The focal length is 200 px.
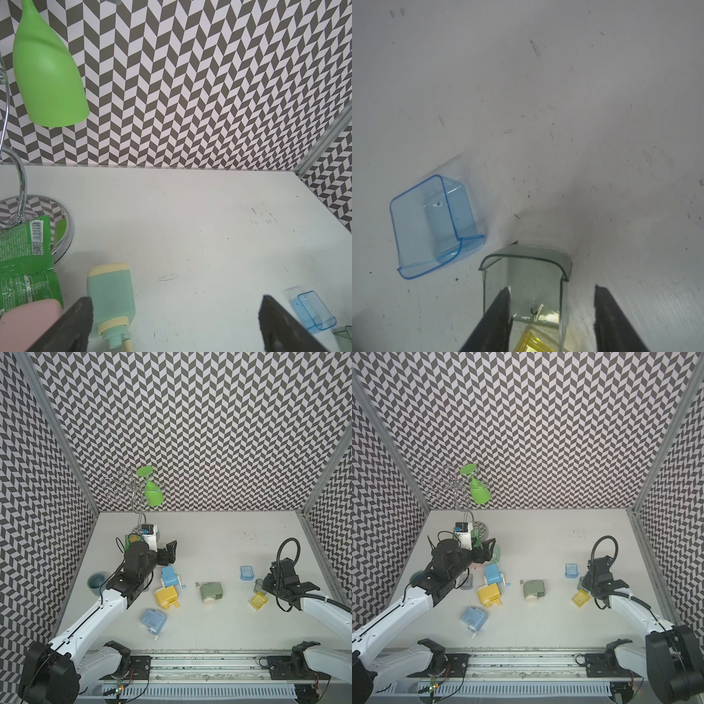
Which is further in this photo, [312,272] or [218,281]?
[312,272]

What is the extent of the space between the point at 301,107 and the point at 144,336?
25.63 inches

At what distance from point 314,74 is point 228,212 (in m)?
0.385

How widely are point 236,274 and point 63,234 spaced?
0.337 meters

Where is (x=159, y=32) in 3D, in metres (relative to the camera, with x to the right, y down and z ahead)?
(-0.030, -0.237, 0.365)

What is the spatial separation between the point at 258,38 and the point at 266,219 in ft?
1.323

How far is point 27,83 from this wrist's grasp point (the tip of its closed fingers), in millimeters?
273

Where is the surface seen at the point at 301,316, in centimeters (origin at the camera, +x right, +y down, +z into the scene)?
(23.4, 25.0, 36.9)

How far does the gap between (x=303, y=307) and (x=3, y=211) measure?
582mm

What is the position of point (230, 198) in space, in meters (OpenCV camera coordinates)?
(0.156, 0.062, 0.578)

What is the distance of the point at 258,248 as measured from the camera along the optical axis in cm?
46.6

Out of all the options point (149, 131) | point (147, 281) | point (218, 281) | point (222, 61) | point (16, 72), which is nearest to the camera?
point (16, 72)

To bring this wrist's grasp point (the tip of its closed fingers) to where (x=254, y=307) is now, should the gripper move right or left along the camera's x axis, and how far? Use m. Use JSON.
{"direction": "right", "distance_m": 0.146}

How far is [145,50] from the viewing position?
1.234ft

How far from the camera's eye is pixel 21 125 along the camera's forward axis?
1.279 ft

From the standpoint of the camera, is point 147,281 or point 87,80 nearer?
point 147,281

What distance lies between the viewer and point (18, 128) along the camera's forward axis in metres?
0.391

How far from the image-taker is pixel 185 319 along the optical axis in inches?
12.07

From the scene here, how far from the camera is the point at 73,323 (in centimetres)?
6.8

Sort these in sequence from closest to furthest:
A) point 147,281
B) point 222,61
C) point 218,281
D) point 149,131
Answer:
point 147,281 → point 218,281 → point 222,61 → point 149,131

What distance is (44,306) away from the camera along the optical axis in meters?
0.199

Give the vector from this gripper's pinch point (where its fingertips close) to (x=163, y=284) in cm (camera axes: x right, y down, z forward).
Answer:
(-1.8, 12.4, 24.6)

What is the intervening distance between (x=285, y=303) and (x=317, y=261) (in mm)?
178

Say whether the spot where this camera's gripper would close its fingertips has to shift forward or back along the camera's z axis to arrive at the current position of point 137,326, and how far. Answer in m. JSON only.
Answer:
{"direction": "forward", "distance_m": 0.188}

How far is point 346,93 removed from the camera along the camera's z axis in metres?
0.611

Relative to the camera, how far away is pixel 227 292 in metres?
0.363
